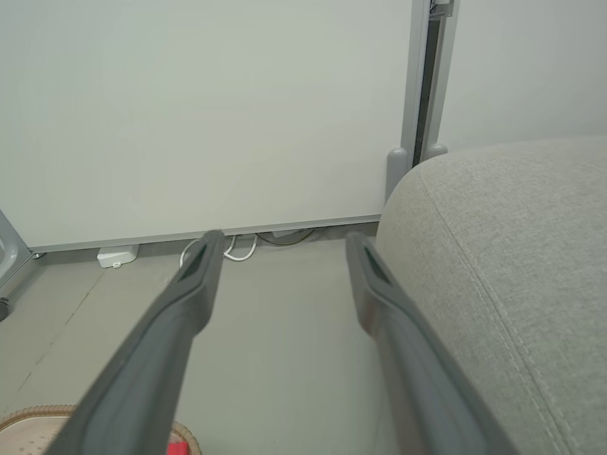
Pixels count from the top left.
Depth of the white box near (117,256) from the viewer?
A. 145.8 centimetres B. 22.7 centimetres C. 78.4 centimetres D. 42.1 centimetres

C.

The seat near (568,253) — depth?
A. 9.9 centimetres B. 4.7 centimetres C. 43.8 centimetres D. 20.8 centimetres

D.

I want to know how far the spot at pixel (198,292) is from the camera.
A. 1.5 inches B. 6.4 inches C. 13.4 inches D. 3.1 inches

D.

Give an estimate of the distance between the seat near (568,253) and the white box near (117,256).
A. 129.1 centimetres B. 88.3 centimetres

B.

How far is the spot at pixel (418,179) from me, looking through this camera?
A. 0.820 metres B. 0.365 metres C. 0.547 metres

B.

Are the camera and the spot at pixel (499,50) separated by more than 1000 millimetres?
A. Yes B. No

B.

